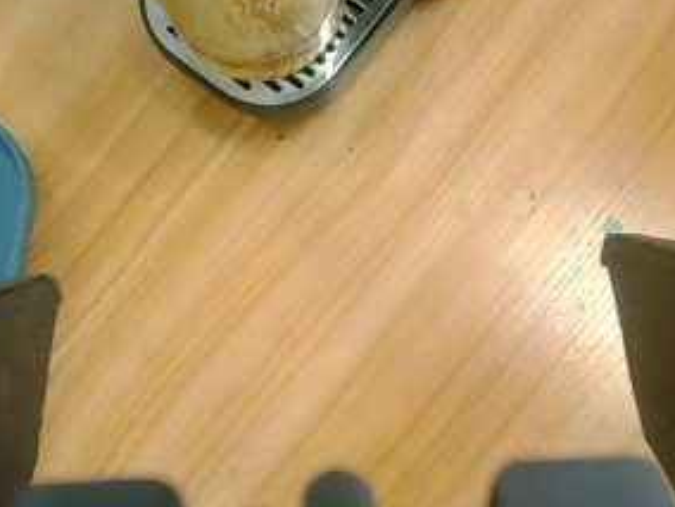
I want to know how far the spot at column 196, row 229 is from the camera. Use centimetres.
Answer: ~27.9 centimetres
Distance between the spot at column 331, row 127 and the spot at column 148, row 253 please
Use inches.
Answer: ~3.5 inches
